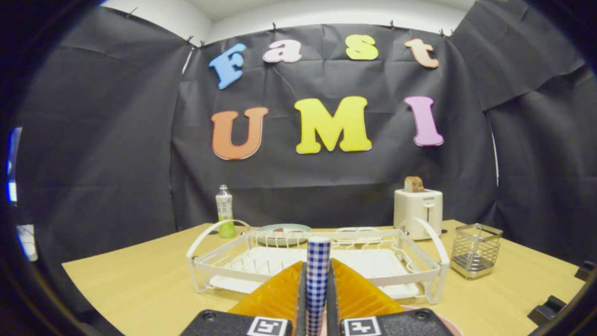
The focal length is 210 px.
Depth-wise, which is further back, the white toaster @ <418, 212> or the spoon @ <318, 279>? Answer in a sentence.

It's the white toaster.

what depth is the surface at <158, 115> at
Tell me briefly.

Looks like 36.6 inches.

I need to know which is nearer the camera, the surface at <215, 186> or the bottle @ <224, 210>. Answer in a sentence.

The bottle @ <224, 210> is the nearer one.

